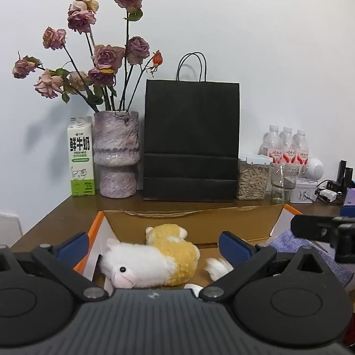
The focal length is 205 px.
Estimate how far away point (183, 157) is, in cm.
52.9
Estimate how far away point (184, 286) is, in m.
0.241
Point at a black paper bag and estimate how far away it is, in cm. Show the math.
Pixel: (191, 141)
Opposite edges: (143, 139), (238, 143)
Apparent size = √((238 - 143)² + (143 - 139)²) = 95 px
Physical size ≈ 25.2 cm
Distance = focal length × physical size / apparent size = 205 × 25.2 / 95 = 54.4 cm
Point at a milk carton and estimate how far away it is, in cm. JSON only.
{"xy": [81, 158], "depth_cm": 56.1}
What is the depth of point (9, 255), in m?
0.074
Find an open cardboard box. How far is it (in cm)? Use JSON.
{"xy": [191, 218], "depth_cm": 31.9}
